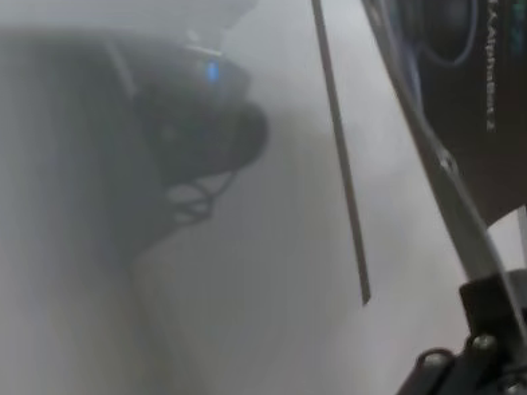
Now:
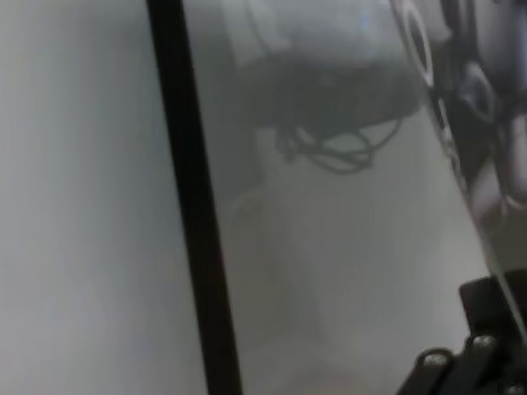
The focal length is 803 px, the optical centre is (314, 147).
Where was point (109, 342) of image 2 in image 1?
out of view
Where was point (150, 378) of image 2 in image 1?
out of view
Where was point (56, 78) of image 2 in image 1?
out of view
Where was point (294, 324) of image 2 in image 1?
out of view
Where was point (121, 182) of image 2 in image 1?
out of view
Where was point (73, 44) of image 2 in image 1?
out of view
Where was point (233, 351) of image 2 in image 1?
out of view
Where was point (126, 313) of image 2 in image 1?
out of view
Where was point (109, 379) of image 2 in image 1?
out of view
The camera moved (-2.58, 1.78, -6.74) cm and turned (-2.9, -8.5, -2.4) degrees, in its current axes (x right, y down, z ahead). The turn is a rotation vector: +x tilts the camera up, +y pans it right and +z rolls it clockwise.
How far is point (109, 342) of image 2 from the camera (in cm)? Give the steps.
In image 1: out of view, so can't triangulate
Depth ≈ 19.8 cm
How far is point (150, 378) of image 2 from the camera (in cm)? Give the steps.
In image 1: out of view, so can't triangulate
Depth ≈ 21.0 cm
